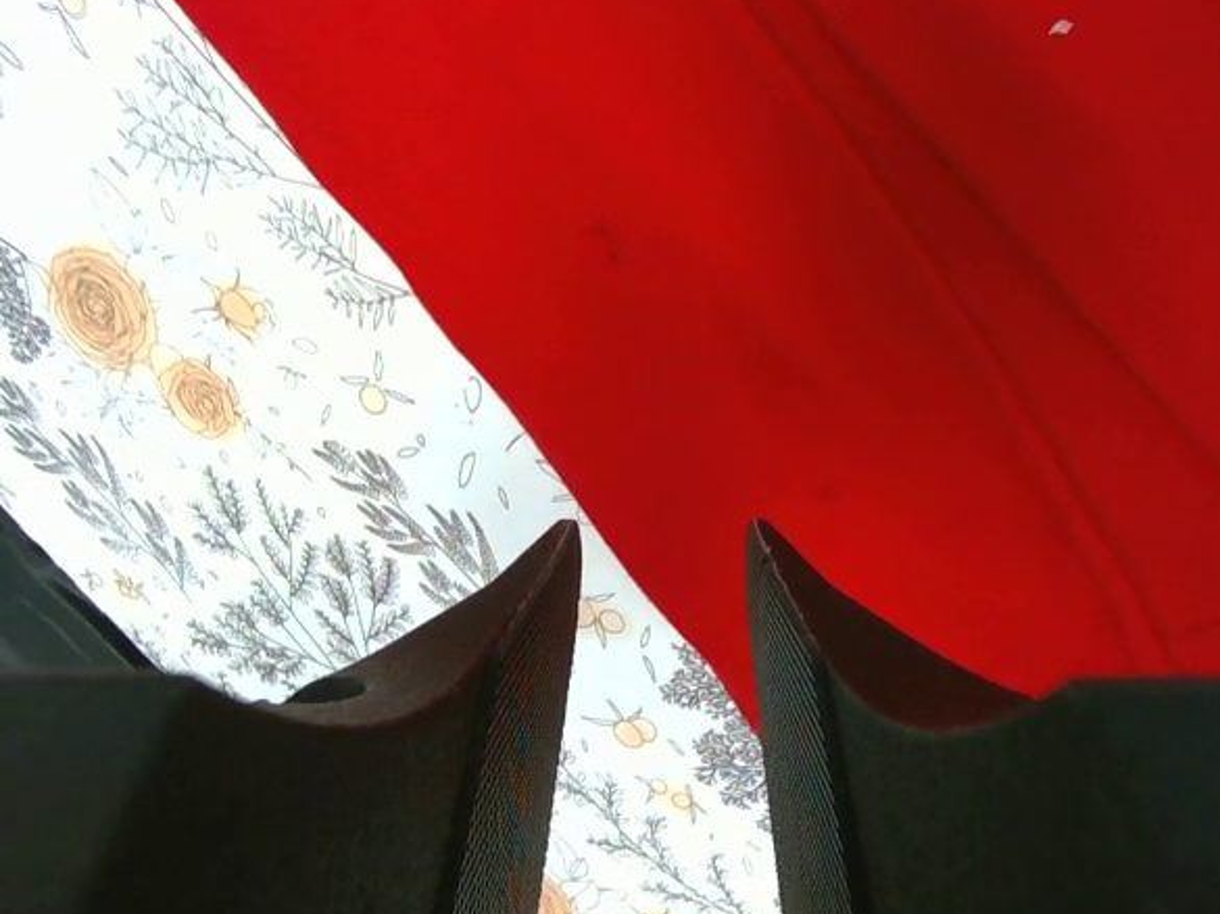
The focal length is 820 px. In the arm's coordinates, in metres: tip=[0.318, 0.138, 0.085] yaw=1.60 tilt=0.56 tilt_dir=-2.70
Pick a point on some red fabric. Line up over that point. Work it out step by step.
Red fabric: at (906, 276)
Where the gripper would land: (731, 412)
Offset right in the image ≈ 0.040 m
Offset up in the image ≈ 0.038 m
Image right, in the arm's axes = (cos(yaw), sin(yaw)) = (cos(1.60), sin(1.60)) = (-0.029, 1.000)
Image up, in the arm's axes = (-sin(yaw), cos(yaw)) = (-1.000, -0.029)
Move = offset right × image right + offset up × image up = 0.040 × (-0.029, 1.000) + 0.038 × (-1.000, -0.029) = (-0.039, 0.039) m
New position = tip + move = (0.318, 0.138) + (-0.039, 0.039) = (0.279, 0.177) m
Distance to move = √((-0.039)² + 0.039²) = 0.055 m
Already lined up (within 0.02 m)? 0.055 ≥ 0.02, so no
